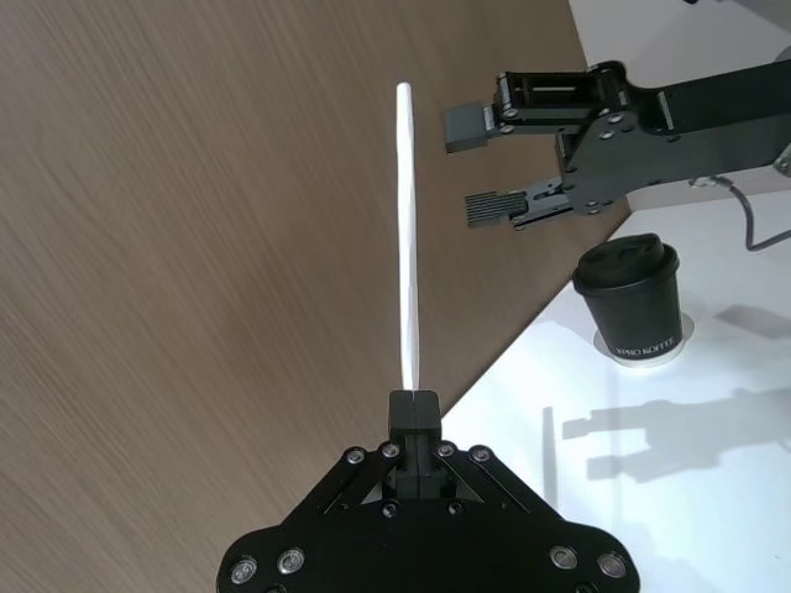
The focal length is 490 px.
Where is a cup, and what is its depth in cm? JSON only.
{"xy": [633, 303], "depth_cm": 41.1}
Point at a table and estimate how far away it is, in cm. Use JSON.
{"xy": [692, 446], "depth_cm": 35.1}
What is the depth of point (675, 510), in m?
0.315
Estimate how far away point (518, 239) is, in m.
0.600
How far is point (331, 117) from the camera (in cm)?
43.3
